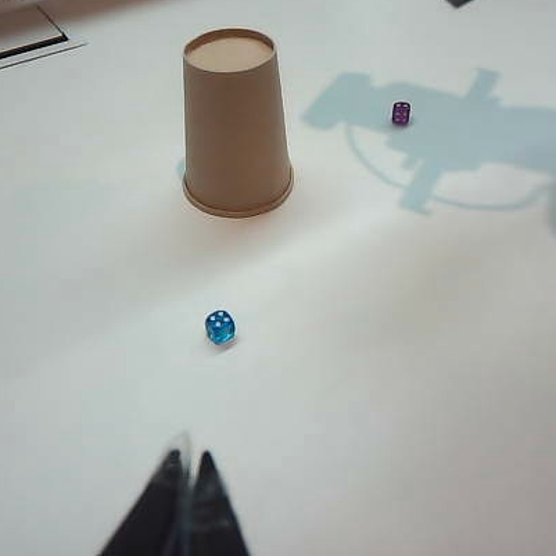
If a robot correctly reported which side of the paper cup the dark purple die near (402, 111) is on, what did it report, right or left? -> right
If the arm picks up objects in order from the right of the image to the left, which does it grab first, the paper cup or the dark purple die near (402, 111)? -> the dark purple die
